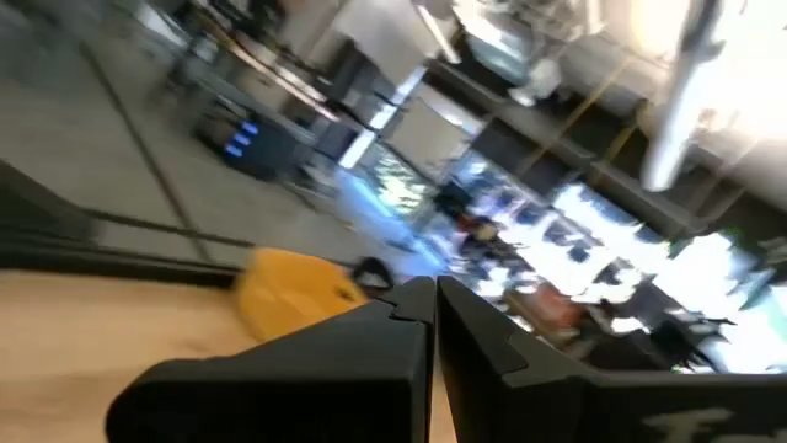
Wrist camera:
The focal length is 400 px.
Measured from the fingertips, the yellow block is 0.442 m away.
